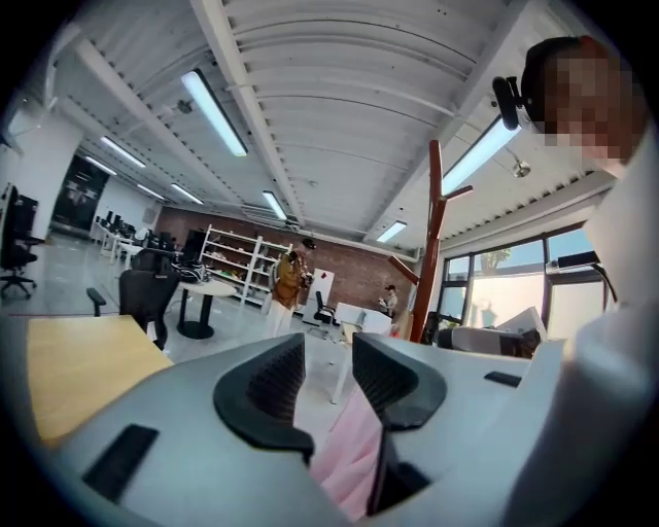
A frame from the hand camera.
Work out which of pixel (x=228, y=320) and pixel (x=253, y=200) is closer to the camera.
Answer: pixel (x=228, y=320)
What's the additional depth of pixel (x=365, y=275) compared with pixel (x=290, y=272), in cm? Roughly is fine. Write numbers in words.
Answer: two hundred seventy-nine centimetres
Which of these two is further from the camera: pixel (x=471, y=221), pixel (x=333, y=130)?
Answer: pixel (x=471, y=221)
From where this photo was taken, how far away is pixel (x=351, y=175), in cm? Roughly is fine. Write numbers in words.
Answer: two hundred twenty-six centimetres
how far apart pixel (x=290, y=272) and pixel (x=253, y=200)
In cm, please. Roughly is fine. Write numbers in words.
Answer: three hundred thirty-six centimetres
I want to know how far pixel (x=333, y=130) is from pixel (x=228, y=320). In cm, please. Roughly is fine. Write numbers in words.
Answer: three hundred fifty-three centimetres
